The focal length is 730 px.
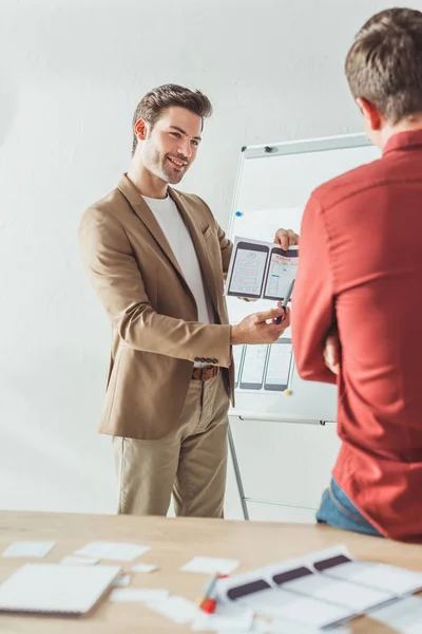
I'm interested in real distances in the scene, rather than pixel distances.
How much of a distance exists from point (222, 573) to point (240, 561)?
5 cm

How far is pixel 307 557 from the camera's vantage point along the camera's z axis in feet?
3.74

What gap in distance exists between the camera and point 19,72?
3.61m

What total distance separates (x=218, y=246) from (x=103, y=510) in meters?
1.74

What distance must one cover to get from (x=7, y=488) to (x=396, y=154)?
3.15 meters

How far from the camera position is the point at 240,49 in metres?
3.30

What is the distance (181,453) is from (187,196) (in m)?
0.89

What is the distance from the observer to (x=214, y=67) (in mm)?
3346

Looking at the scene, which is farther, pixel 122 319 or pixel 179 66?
pixel 179 66

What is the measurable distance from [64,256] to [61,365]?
53 centimetres

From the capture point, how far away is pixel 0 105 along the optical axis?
12.0 feet

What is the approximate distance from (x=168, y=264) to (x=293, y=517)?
1.64 m

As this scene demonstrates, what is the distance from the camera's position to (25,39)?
3588mm

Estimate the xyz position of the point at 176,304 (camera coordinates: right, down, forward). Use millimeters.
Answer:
(-104, -37, 2227)

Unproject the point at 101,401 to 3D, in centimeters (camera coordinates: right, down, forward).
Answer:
(-53, 40, 353)

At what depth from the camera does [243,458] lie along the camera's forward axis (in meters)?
3.38

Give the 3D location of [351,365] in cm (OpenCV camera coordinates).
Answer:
(22, 7, 112)

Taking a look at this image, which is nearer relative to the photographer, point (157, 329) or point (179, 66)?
point (157, 329)

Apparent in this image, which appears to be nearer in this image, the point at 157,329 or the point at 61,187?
the point at 157,329

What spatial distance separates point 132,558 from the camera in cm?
121

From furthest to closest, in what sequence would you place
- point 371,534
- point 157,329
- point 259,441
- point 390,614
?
point 259,441
point 157,329
point 371,534
point 390,614

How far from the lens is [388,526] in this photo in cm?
115

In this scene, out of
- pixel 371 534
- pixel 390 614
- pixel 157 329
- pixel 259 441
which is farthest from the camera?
pixel 259 441
